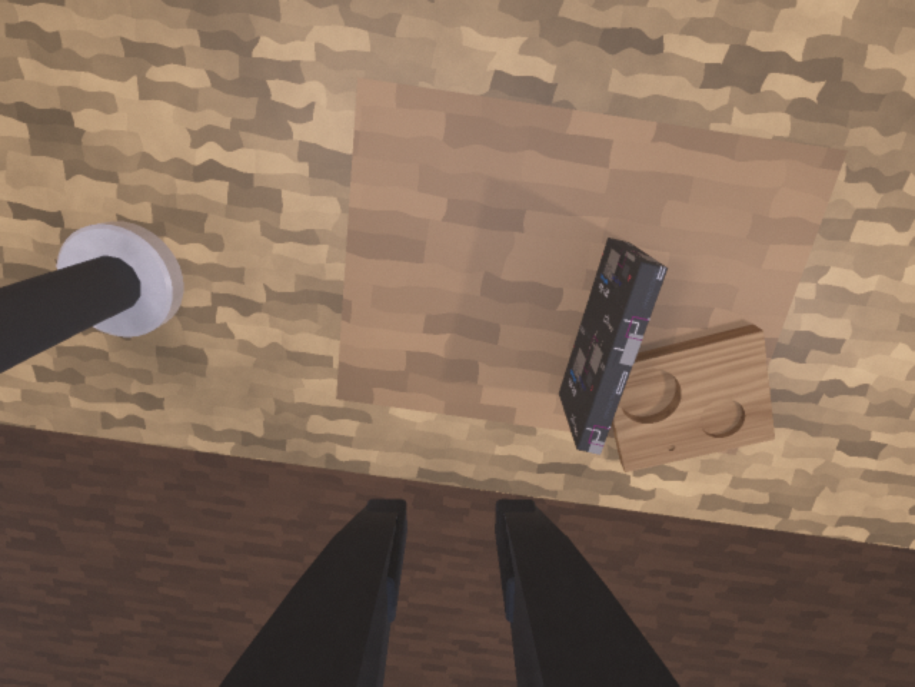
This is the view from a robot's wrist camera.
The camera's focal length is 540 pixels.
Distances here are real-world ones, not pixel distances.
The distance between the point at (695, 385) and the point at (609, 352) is 0.130 m.
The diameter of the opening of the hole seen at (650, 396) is 0.050 m.
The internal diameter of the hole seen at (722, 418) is 0.036 m.
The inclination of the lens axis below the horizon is 70°.
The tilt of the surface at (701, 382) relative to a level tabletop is 0°.
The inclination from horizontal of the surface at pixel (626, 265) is 90°.
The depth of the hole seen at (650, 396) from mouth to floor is 0.013 m.
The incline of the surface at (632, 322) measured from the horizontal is 0°.
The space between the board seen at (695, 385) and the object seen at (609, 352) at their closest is 0.007 m.
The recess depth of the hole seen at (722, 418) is 0.007 m.
